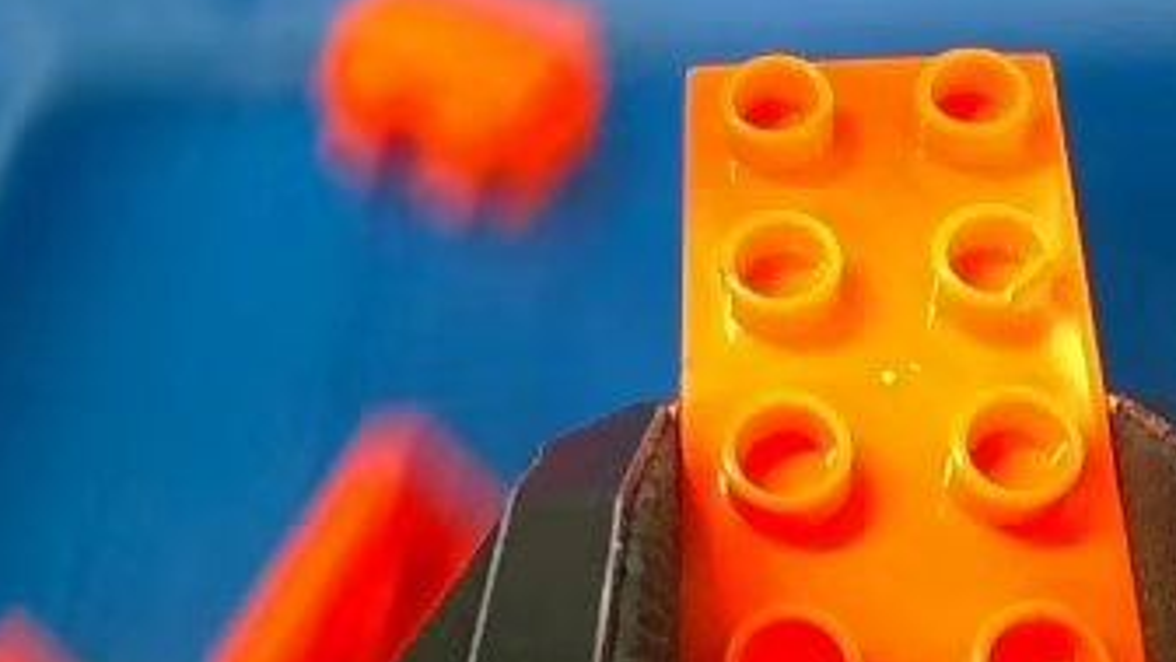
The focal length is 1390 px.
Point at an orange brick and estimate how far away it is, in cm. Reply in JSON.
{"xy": [911, 621], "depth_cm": 8.8}
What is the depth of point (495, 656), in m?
0.067
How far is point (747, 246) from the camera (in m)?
0.104
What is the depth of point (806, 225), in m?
0.103
